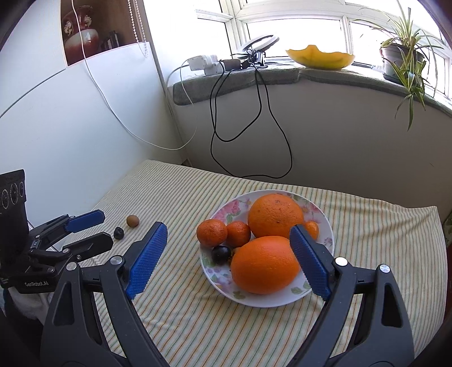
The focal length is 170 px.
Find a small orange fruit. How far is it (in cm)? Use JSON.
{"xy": [211, 232], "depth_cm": 20.0}
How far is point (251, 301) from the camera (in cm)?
15.0
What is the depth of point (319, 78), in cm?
30.6
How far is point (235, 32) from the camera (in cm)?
84.1
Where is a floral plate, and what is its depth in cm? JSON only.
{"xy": [236, 209], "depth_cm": 26.6}
